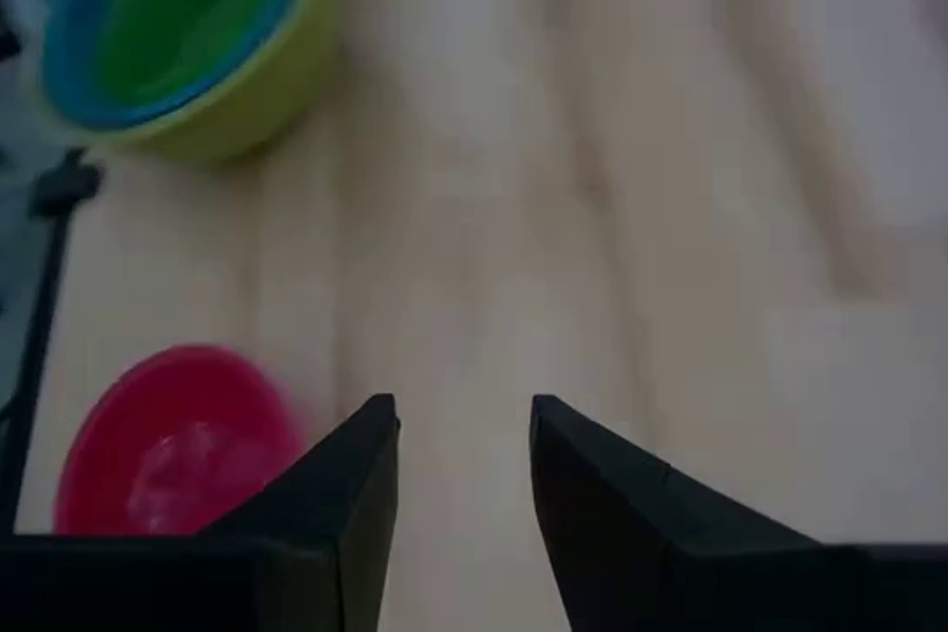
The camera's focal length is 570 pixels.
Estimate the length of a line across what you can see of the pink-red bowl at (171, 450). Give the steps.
Real size ≈ 10.4 cm
Edge pixels: (55, 523), (269, 380)
Size in pixels = √((269 - 55)² + (523 - 380)²) = 257 px
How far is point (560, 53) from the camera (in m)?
0.288
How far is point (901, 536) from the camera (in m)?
0.180
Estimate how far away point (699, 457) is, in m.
0.207
